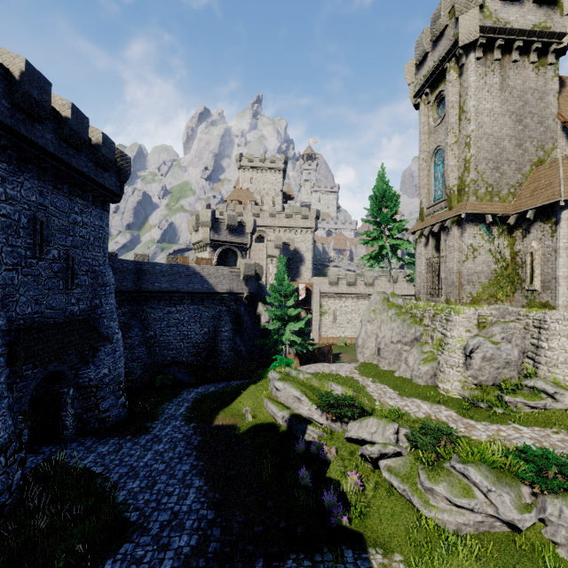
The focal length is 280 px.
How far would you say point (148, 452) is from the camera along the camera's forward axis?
14.3 metres

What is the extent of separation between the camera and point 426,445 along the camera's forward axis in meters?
11.2

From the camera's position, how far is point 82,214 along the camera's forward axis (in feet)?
52.1

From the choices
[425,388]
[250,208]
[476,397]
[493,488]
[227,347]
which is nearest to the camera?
[493,488]

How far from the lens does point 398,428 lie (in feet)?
40.8

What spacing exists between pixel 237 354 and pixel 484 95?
91.1 feet

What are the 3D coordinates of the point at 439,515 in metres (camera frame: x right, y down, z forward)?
(5.02, 7.45, 9.16)

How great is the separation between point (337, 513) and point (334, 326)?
3721 centimetres

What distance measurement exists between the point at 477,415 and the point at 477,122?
1723 centimetres

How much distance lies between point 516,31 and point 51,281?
98.2 feet

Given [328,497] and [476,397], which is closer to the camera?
[328,497]

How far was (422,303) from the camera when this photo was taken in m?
21.6

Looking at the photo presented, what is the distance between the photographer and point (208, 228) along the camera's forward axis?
32.0 m

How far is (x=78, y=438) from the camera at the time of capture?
15320mm

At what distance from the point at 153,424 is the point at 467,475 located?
635 inches

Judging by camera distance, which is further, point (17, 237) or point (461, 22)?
point (461, 22)

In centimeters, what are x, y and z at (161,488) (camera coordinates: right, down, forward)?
(-504, 845, 1173)

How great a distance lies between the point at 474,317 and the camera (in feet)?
55.0

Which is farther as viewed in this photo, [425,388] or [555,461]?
[425,388]

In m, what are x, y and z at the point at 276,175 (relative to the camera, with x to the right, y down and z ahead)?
(-1.73, -24.95, 65.19)

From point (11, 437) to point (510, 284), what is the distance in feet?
84.9

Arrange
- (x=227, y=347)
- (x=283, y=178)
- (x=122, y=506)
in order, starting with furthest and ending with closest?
(x=283, y=178)
(x=227, y=347)
(x=122, y=506)

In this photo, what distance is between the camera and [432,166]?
21391mm
